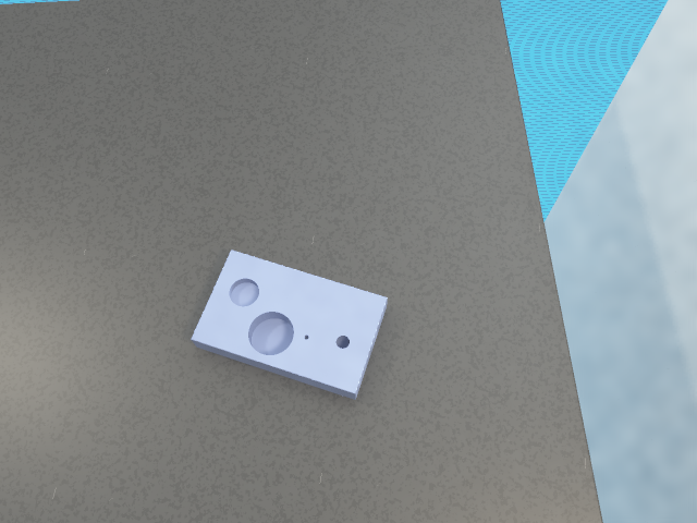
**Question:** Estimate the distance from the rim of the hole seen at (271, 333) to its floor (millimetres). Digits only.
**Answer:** 20

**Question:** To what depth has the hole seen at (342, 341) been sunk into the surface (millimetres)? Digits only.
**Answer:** 16

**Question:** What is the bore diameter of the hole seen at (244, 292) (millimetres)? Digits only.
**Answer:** 29

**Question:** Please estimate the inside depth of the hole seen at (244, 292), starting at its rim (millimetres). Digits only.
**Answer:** 10

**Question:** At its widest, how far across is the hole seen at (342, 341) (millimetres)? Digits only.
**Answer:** 12

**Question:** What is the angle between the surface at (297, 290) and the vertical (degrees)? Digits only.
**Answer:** 90

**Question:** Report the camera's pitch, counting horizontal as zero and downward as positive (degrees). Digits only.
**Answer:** 66

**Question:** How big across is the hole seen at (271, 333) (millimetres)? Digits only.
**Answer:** 43

